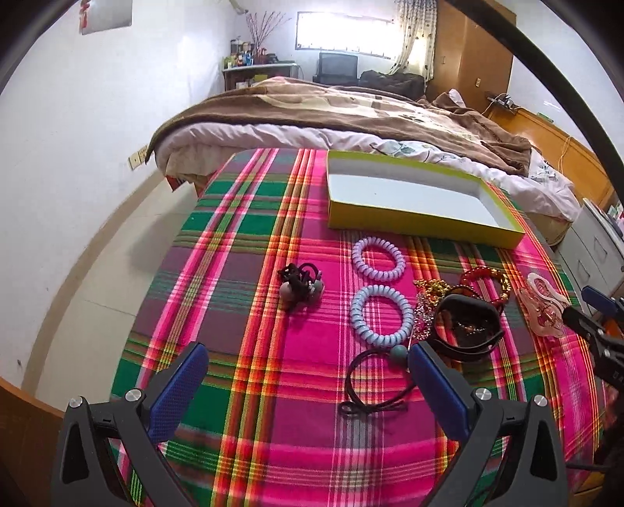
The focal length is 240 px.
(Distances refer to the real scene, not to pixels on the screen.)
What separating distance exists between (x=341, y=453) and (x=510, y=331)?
0.199 m

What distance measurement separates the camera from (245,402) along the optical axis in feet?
0.451

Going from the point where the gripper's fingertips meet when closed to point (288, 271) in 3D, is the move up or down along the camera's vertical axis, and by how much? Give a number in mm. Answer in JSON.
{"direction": "up", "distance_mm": 36}

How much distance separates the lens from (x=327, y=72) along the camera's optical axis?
1933mm

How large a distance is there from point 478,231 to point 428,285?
11.4cm

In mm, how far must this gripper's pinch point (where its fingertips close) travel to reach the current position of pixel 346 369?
49

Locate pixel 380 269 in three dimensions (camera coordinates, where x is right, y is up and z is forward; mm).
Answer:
(67, 3, 218)

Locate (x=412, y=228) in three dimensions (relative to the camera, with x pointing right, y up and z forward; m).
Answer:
(0.114, 0.048, 0.244)

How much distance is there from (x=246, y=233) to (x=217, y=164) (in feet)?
1.804

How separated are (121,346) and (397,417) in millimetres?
889

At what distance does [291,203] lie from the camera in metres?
0.282

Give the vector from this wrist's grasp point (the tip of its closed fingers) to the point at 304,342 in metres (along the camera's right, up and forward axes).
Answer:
(-0.003, -0.016, 0.038)

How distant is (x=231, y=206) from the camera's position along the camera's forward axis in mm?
275

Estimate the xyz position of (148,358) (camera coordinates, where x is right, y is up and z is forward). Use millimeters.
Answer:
(-125, -67, 148)

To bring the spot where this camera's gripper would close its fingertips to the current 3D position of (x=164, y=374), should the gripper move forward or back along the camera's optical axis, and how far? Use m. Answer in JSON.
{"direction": "back", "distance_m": 0.053}

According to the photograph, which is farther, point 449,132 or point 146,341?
point 449,132

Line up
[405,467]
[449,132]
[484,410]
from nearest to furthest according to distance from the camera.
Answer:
[484,410], [405,467], [449,132]

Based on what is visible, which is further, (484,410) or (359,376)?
(359,376)

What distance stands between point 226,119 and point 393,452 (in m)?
0.829

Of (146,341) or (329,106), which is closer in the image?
(146,341)

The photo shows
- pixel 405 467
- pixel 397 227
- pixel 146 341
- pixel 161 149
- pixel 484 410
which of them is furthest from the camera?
pixel 161 149

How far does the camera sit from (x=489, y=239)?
243 mm

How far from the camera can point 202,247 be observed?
0.227m

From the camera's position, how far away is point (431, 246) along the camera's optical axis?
245 millimetres

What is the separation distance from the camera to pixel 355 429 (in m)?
0.128

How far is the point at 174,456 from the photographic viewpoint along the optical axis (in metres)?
0.104

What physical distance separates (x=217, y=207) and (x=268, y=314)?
0.548ft
